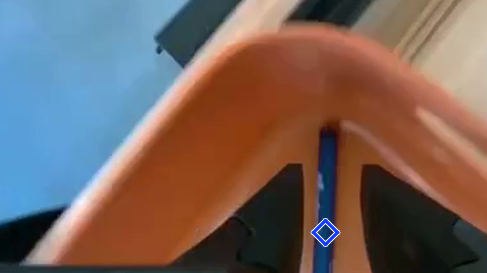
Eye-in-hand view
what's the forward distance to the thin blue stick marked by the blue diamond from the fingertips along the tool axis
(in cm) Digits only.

4.9

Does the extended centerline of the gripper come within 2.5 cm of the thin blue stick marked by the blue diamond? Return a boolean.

false

